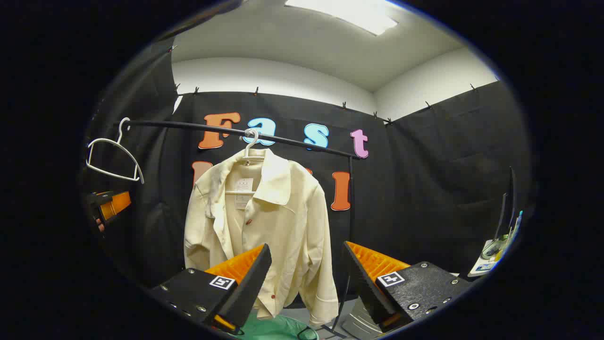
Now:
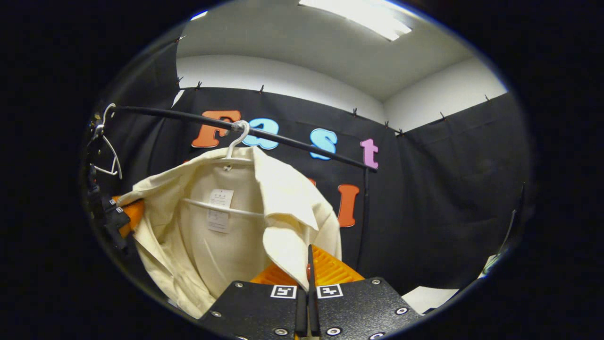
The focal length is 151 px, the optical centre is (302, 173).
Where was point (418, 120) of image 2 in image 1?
[406, 109]
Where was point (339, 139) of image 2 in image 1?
[330, 132]
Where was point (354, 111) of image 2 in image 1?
[343, 105]
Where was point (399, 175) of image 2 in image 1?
[389, 161]
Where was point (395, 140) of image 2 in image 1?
[384, 129]
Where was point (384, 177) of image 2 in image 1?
[374, 164]
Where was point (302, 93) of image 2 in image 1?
[294, 90]
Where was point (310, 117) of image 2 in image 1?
[303, 114]
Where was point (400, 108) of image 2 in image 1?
[389, 98]
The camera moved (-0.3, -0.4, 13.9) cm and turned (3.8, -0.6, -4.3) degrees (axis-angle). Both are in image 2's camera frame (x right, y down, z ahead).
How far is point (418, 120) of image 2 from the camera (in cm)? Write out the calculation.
Same point in image 1: (406, 109)
Lens distortion: too large to triangulate
Depth by eye ≈ 142.3 cm
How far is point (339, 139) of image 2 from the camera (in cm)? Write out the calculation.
Same point in image 1: (330, 132)
Lens distortion: too large to triangulate
Depth by eye ≈ 102.3 cm
